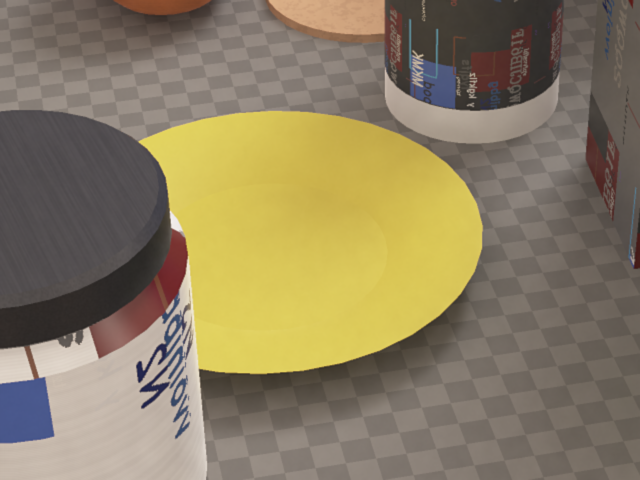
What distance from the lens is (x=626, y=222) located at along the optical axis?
2.059ft

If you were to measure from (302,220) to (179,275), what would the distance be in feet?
0.77

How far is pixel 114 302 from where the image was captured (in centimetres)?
39.4

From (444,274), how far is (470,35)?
0.338 feet

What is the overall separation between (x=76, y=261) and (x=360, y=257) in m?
0.25

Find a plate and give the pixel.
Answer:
(313, 236)

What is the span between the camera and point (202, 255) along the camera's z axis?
632 millimetres

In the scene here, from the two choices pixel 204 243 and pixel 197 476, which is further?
pixel 204 243

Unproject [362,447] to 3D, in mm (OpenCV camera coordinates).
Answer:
(13, 64, 559)

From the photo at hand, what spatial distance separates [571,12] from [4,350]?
0.43 meters

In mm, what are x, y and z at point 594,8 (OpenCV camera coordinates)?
(117, -99, 767)

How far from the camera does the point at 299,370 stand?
22.32 inches

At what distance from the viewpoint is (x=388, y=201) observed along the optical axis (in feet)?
2.12

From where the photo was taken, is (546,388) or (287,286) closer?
(546,388)

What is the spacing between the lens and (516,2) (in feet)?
2.15

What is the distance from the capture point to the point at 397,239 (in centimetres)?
63.3

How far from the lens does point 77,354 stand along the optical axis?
393mm

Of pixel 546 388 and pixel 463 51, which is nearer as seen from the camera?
pixel 546 388
